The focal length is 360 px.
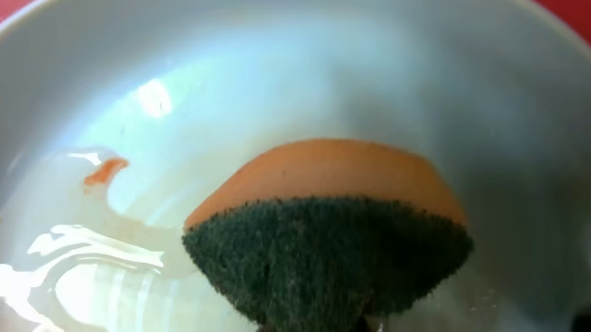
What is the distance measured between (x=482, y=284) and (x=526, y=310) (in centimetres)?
1.5

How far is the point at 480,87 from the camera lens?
0.085 meters

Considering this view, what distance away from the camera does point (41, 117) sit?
0.088 meters

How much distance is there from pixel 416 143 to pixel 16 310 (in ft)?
0.364

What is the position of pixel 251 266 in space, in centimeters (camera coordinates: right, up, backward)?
(-0.9, -2.0, -7.3)

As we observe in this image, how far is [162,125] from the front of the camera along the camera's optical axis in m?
0.091

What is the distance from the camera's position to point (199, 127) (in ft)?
0.297

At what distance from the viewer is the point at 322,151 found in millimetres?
86

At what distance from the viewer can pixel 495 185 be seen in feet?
0.299

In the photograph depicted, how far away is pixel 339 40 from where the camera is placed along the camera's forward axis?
0.084 meters

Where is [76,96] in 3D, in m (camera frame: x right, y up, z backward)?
(-0.051, 0.016, -0.088)

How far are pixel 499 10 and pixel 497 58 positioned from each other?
10 millimetres

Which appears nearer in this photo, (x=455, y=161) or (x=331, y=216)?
(x=331, y=216)

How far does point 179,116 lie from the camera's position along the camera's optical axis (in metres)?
0.090

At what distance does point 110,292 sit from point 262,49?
0.242ft

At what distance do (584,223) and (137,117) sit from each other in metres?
0.117

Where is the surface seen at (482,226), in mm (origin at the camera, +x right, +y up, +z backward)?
(50, -16, -93)

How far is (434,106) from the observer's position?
0.088m

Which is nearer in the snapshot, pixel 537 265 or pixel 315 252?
pixel 315 252

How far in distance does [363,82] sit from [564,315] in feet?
0.282
